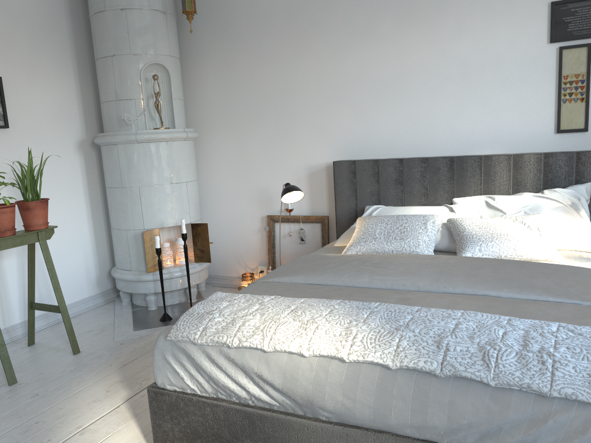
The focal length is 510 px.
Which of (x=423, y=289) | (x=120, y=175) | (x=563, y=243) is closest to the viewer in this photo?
(x=423, y=289)

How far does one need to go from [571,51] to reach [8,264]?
380 cm

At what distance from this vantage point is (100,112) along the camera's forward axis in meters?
4.12

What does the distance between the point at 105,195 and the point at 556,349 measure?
3.63 meters

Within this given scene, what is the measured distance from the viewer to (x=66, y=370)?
2917 millimetres

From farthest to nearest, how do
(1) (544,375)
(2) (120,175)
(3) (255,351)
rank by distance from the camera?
(2) (120,175), (3) (255,351), (1) (544,375)

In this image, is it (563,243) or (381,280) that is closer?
(381,280)

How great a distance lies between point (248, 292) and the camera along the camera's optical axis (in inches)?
92.8

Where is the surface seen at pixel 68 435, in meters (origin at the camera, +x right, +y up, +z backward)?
(-0.99, -0.89, -2.24)

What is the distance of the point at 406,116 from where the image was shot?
351cm

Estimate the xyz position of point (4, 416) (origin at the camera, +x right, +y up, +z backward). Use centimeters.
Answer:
(-139, -88, -244)

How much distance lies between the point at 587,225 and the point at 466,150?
905 millimetres

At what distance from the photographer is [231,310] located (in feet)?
6.37

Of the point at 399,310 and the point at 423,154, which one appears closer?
the point at 399,310

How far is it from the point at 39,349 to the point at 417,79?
3.03 m

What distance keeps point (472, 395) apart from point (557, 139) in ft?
7.51

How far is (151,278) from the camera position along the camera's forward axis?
379cm

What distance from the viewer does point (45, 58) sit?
3658mm

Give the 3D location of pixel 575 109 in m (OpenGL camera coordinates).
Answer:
(1.67, 0.72, -3.05)

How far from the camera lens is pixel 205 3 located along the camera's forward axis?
4.03 m

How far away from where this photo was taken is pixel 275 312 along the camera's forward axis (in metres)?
1.87

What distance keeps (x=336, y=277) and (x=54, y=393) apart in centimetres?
158

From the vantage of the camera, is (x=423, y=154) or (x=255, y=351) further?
(x=423, y=154)
